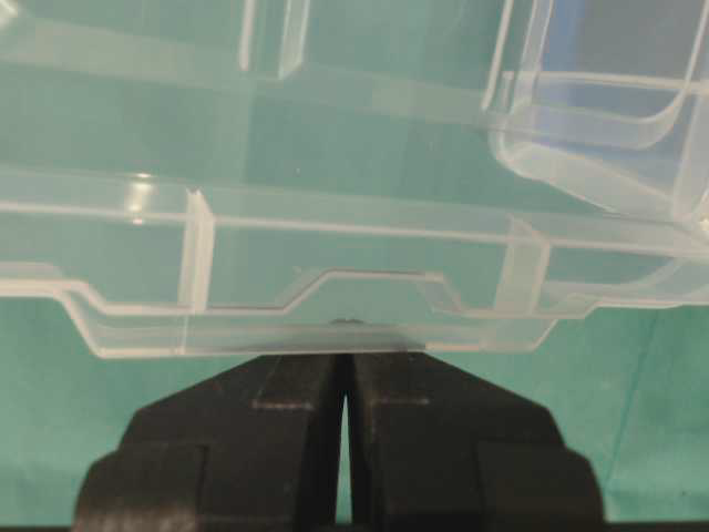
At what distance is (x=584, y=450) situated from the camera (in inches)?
16.97

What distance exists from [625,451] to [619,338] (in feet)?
0.249

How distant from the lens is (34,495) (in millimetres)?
363

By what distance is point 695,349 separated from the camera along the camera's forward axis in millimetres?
425

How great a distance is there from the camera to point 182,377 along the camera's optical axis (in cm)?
36.2

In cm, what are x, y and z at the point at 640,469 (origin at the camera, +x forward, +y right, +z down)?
(44.3, 17.9, 11.9)

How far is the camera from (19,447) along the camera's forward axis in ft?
1.164

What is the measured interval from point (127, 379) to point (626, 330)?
0.274m

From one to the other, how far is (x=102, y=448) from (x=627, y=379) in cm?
29.5

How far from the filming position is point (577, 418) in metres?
0.422

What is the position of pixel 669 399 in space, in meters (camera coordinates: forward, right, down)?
(0.432, 0.192, 0.074)

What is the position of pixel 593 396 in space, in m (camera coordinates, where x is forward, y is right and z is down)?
(0.420, 0.142, 0.070)

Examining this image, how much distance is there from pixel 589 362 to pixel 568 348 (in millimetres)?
17

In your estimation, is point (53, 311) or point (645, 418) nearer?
point (53, 311)

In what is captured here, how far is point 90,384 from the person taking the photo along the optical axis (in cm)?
35.3

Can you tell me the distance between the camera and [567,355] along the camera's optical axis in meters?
0.408

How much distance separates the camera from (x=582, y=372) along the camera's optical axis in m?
0.413

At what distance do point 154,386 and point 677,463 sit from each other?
1.049 ft

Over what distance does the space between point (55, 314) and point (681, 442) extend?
1.208 ft
